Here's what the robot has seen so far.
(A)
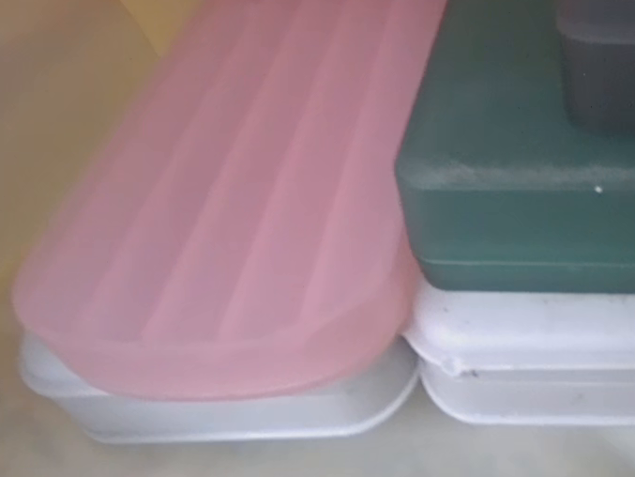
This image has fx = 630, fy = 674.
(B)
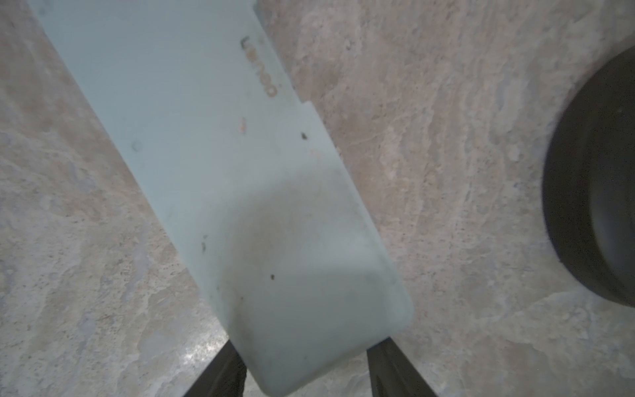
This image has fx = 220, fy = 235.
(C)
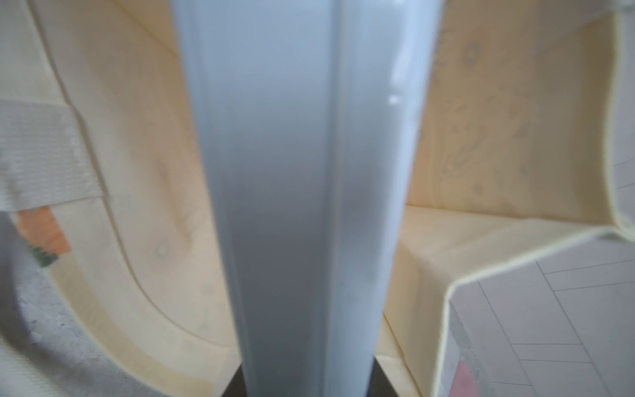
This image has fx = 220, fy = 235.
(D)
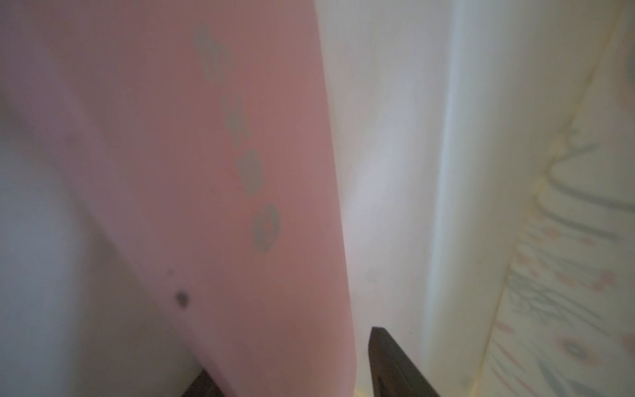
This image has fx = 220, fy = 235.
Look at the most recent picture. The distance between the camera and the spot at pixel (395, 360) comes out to 7.3 cm.
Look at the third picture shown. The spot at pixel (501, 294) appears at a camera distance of 54.3 cm.
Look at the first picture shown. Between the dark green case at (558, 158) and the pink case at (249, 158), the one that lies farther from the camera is the pink case.
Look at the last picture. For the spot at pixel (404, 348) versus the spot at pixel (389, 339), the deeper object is the spot at pixel (404, 348).
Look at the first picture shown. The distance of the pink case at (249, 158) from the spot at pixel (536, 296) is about 8.0 cm.
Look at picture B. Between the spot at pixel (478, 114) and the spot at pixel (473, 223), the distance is 4.6 cm.
